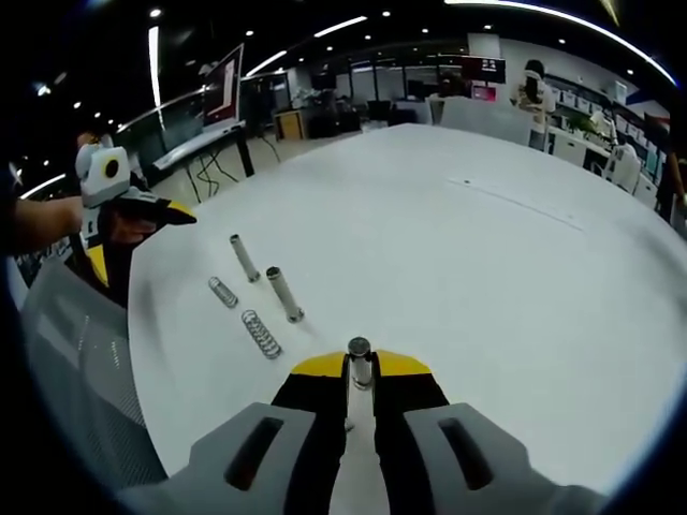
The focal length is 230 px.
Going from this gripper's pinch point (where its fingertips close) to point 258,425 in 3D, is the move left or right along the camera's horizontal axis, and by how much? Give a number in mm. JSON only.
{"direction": "left", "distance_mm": 30}

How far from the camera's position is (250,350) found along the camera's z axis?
0.173 metres

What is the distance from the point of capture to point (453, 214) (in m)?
0.300

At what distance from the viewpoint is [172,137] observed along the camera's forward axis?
3163mm

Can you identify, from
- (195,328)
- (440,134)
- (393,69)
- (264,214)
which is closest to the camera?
(195,328)

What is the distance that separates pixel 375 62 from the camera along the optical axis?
3.580 metres

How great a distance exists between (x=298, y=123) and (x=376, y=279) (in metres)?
5.103

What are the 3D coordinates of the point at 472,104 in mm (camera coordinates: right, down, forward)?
(605, -752, 838)

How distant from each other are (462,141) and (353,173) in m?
0.491

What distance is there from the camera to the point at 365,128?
4459 mm

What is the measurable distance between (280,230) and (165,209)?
0.172 metres

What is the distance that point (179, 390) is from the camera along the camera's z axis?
0.136m

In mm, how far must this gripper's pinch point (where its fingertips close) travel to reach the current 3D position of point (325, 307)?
84

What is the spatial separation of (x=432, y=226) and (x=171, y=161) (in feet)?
1.901

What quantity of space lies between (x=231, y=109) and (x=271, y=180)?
26.4 centimetres

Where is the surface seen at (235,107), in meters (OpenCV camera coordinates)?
(-0.309, -0.391, 0.454)

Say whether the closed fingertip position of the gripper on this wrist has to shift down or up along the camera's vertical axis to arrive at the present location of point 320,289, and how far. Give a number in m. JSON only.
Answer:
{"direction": "up", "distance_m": 0.028}

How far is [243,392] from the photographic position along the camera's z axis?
0.142 meters

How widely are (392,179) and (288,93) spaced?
546.0cm

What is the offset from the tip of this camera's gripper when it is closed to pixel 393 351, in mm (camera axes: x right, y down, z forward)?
(28, 12, 37)

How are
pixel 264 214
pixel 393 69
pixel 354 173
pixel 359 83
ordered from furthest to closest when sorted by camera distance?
pixel 359 83 → pixel 393 69 → pixel 354 173 → pixel 264 214

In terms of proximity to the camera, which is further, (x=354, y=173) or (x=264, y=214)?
(x=354, y=173)

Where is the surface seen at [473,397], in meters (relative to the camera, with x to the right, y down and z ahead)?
(0.086, 0.101, 0.120)

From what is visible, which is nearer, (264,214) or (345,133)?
(264,214)

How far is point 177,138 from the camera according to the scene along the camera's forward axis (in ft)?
10.702

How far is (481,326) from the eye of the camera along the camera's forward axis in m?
0.164

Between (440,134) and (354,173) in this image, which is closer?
(354,173)
